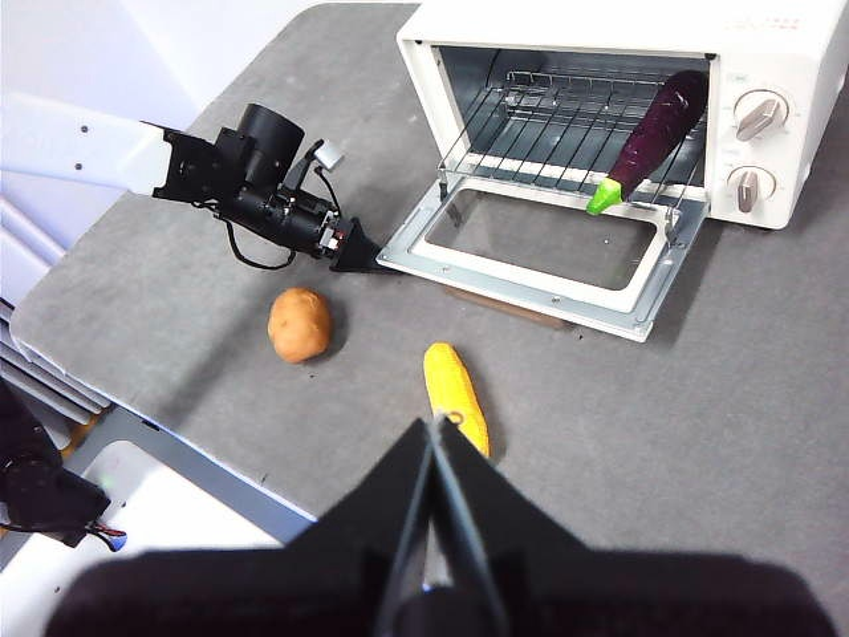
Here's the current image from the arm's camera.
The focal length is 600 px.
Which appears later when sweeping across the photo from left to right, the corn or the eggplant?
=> The eggplant.
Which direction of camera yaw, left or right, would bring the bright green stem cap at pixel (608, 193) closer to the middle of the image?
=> Right.
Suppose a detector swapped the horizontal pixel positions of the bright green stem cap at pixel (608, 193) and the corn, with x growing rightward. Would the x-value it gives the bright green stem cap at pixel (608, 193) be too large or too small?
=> Too small.
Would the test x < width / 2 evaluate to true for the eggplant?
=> No.
